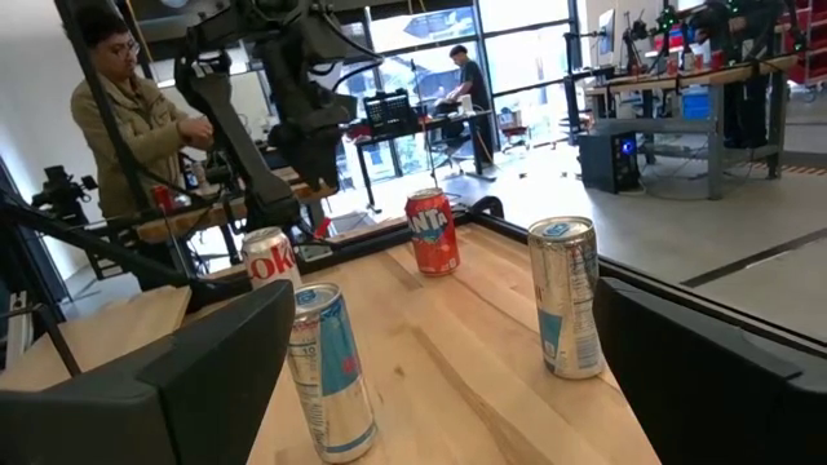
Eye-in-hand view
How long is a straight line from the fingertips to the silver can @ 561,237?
approx. 0.241 m
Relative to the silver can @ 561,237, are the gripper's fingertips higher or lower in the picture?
lower
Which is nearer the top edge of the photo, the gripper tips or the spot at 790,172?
the spot at 790,172
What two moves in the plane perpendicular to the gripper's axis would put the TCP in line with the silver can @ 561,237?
0.104 m right; 0.061 m down
